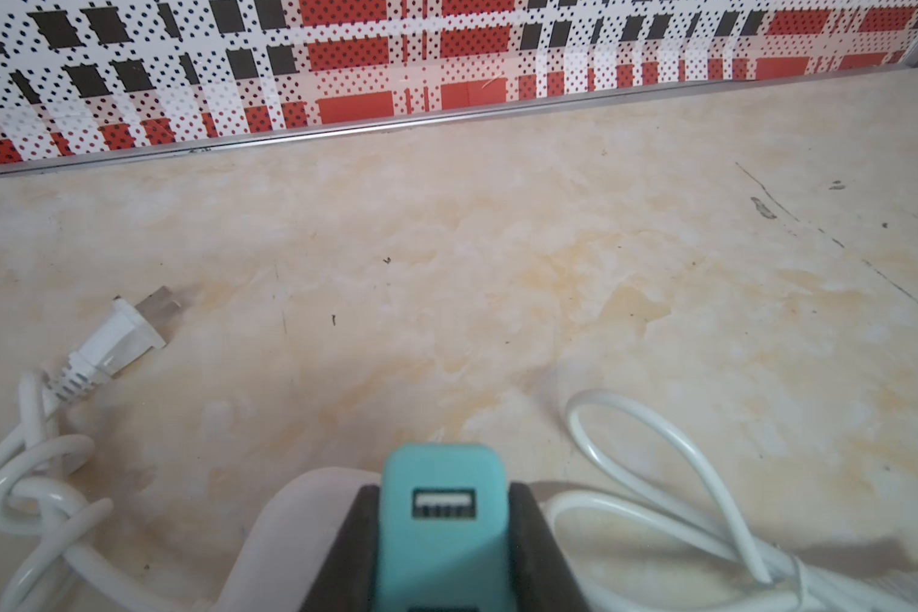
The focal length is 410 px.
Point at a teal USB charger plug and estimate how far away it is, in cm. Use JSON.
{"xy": [444, 596], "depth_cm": 7.3}
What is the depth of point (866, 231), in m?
0.28
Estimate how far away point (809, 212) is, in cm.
28.6
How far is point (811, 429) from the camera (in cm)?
18.9
